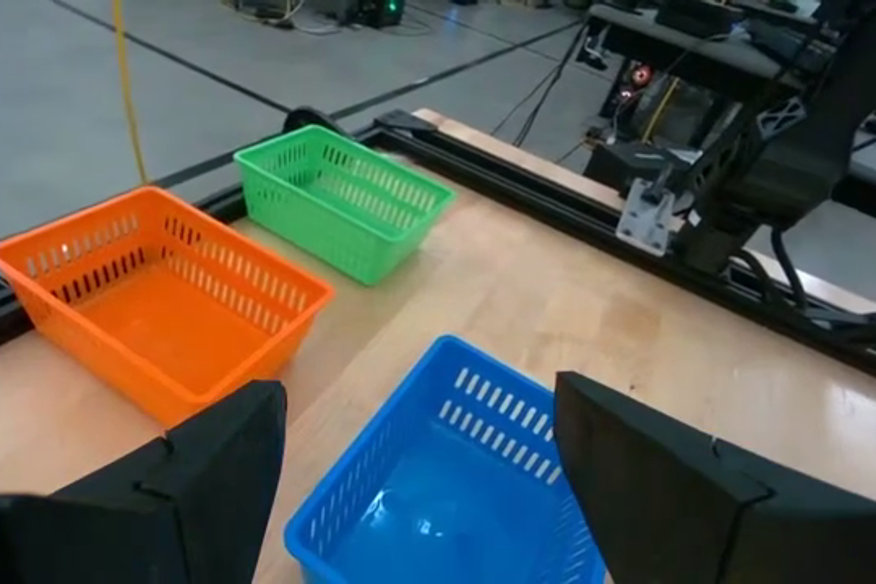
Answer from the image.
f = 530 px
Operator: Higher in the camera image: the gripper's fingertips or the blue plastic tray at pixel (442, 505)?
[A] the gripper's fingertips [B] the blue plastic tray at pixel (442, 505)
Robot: [A] the gripper's fingertips
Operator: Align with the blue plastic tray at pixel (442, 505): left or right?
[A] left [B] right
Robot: [B] right
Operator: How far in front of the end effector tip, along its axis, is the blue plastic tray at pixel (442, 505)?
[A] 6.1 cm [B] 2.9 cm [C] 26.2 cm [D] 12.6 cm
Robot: [D] 12.6 cm
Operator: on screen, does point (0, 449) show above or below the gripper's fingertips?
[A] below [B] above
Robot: [A] below
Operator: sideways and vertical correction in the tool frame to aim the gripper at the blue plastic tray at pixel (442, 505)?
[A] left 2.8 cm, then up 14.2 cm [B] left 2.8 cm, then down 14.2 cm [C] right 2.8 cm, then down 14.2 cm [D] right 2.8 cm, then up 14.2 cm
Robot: [C] right 2.8 cm, then down 14.2 cm
